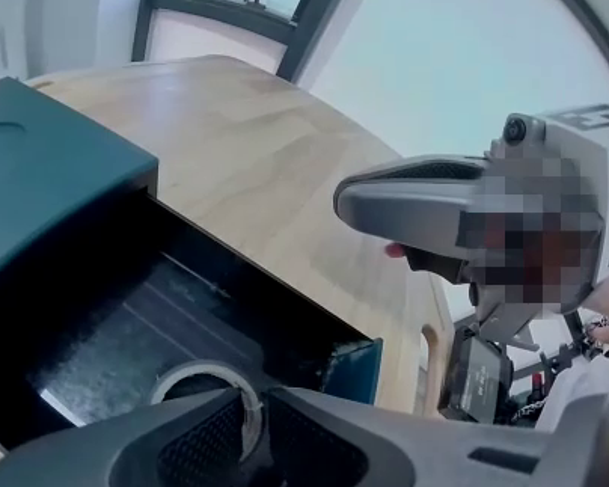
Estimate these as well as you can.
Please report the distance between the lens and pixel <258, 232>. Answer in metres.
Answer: 0.208 metres
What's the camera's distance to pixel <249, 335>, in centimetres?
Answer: 13.8 centimetres
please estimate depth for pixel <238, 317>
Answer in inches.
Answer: 5.6 inches
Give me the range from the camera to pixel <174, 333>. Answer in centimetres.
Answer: 11.5 centimetres
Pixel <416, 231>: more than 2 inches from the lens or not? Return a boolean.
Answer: true
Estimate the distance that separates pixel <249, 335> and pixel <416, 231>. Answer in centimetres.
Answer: 11.9 centimetres
